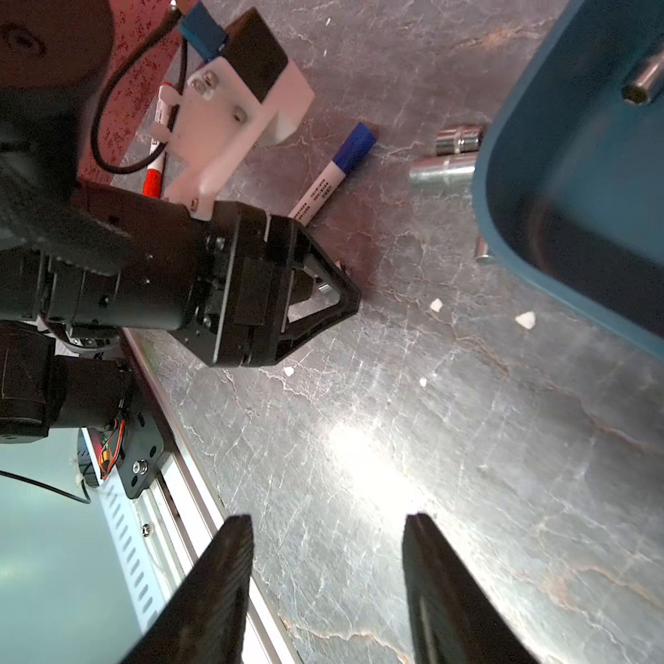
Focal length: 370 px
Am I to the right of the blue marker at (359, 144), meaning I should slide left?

No

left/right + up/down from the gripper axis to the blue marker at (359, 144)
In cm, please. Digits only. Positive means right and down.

3, -8

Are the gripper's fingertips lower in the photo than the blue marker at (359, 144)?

Yes

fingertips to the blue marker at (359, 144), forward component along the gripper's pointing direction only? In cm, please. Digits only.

23

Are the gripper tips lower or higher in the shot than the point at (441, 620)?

Higher

